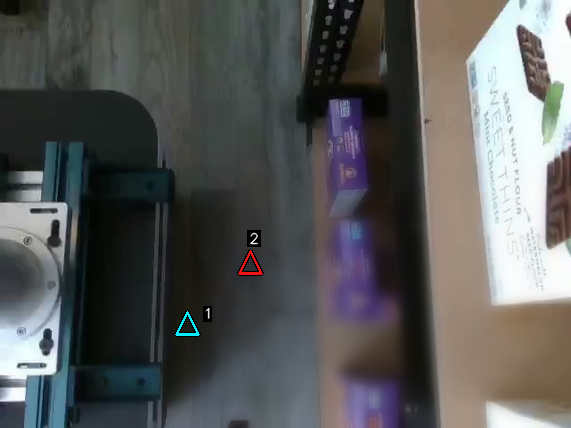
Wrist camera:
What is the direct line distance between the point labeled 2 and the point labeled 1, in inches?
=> I'd say 6 in.
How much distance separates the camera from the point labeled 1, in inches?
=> Estimated at 40 in.
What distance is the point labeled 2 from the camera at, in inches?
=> Roughly 41 in from the viewpoint.
